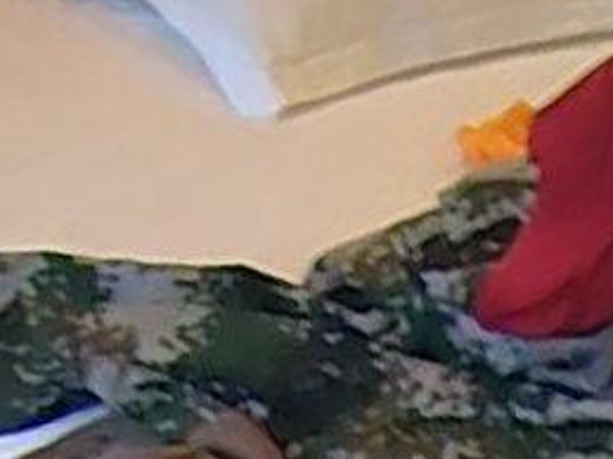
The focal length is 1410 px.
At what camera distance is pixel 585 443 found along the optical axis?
2.055 ft

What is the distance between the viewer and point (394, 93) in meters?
1.42

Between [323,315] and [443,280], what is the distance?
0.240 feet

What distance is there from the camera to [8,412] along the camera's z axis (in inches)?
32.94

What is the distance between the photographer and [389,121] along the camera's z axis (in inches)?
55.57

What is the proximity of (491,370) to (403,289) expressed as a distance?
0.228ft

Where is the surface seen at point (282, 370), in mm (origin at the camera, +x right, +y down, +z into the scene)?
(-12, 76, 766)

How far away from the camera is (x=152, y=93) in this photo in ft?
4.27

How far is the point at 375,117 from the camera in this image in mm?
1405

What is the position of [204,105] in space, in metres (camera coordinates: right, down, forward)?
(-0.091, -0.113, 1.306)

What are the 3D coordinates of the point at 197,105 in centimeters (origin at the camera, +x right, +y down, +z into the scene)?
(-9.7, -11.3, 131.0)

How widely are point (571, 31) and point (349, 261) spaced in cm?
59.7

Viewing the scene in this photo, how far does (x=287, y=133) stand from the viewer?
1.32 m

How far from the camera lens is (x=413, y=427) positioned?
2.279 feet

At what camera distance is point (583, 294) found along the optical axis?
64.8 cm
